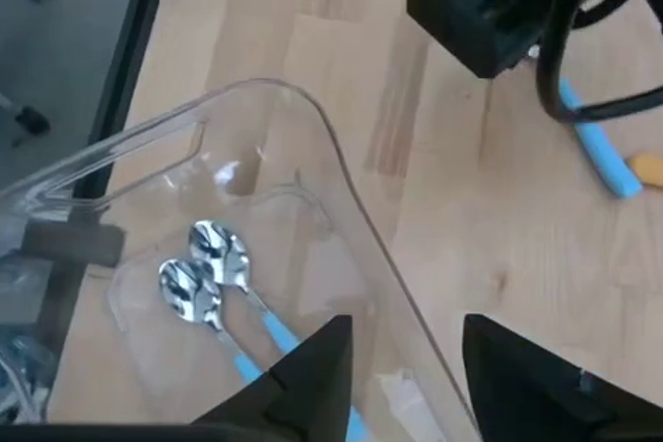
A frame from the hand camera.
1. Determine how far the end effector tips are from the light-blue handle at (617,175). Measure in mm. Format: JSON
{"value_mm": 247}
2. How far back from the lens is the spoon at (190,294)? Measure in mm. Format: JSON
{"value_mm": 273}
3. In the left-right direction, how far is the spoon at (190,294) from the fingers? Measure in mm. Format: JSON Count left as positive.
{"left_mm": 115}
